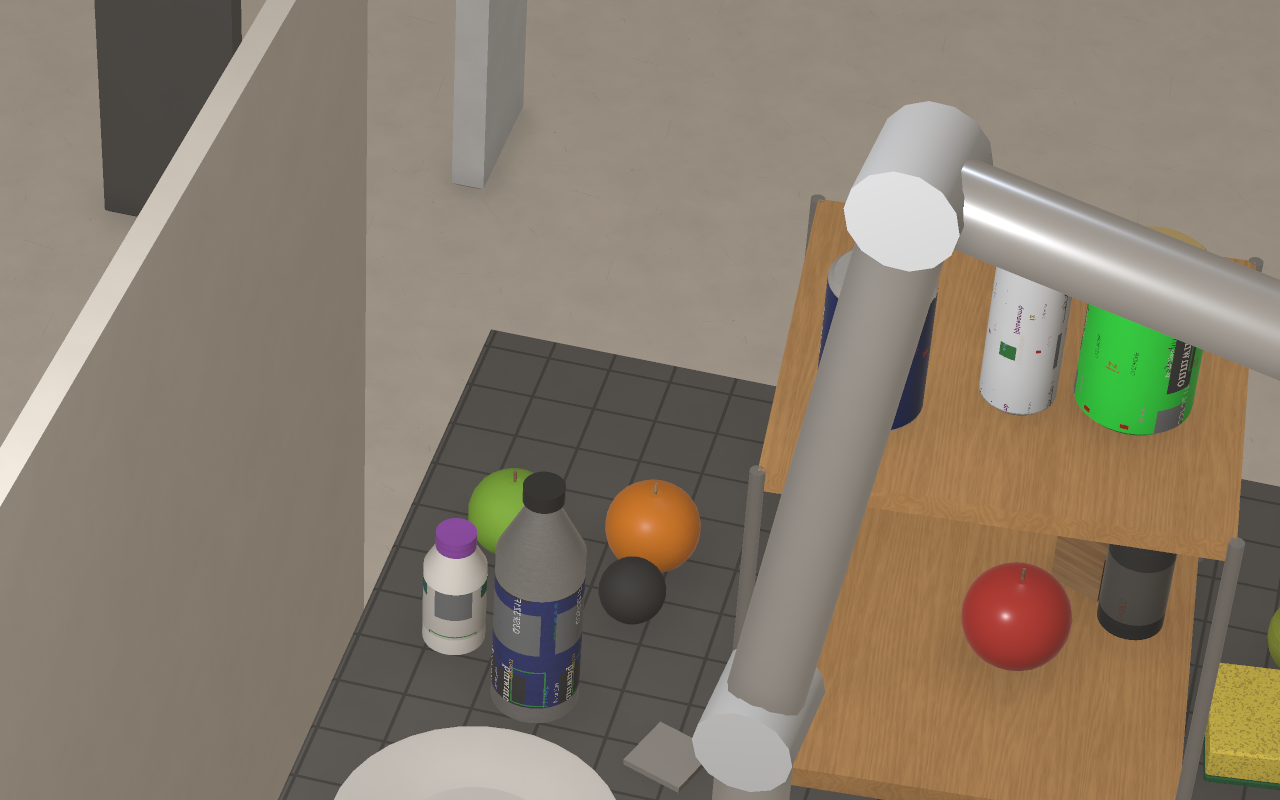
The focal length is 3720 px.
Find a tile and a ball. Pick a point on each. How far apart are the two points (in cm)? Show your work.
Tile: pixel (665, 757), depth ≈ 267.0 cm
Ball: pixel (632, 590), depth ≈ 274.8 cm
Offset in the image plane ≈ 11.8 cm
Depth offset = 274.8 − 267.0 = 7.8 cm
Distance = √(offset in the image plane² + depth offset²) = √(11.8² + 7.8²) = 14.1 cm
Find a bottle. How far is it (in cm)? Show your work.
Pixel: (538, 607)
Edges: (494, 595), (583, 599)
Span in the image = √((583 − 494)² + (599 − 595)²) = 89 px
True span ≈ 6.3 cm
Distance = focal length × true span ÷ span in the image = 3720 × 6.3 ÷ 89 = 263.3 cm
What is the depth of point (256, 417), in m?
2.80
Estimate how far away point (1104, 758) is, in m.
2.67
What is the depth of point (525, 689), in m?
2.68
